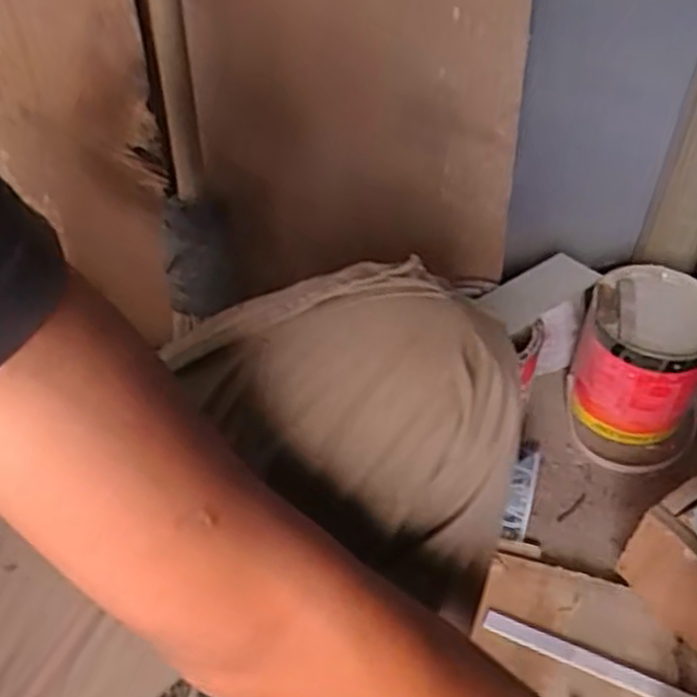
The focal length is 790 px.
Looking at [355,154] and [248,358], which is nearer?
[248,358]

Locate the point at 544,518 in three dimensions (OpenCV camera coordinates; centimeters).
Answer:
(21.7, 18.8, 85.6)

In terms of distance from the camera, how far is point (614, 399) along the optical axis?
89.3 cm

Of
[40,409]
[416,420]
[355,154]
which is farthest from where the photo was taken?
[355,154]

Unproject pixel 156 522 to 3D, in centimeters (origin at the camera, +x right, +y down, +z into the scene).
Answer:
(-6.1, 5.6, 25.7)

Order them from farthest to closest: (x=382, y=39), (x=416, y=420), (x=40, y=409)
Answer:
(x=382, y=39)
(x=416, y=420)
(x=40, y=409)

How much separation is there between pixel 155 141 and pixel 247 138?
4.71 inches

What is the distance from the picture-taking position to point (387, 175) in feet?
2.798

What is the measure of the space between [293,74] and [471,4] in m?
0.190

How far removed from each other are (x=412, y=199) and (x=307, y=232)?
0.428 feet

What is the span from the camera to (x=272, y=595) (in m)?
0.279

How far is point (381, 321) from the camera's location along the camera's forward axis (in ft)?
1.170

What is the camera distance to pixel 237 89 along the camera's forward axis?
2.701ft

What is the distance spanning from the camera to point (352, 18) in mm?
750

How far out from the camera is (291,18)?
2.521ft

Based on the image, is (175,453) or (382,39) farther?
(382,39)

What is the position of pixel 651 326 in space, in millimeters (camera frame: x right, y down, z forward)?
(341, -25, 862)

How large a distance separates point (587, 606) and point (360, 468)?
509mm

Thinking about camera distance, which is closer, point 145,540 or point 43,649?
point 145,540

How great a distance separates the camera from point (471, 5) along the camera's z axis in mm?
732

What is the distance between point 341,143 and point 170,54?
0.222m

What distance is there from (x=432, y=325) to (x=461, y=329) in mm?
13

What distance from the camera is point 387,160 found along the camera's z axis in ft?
2.752
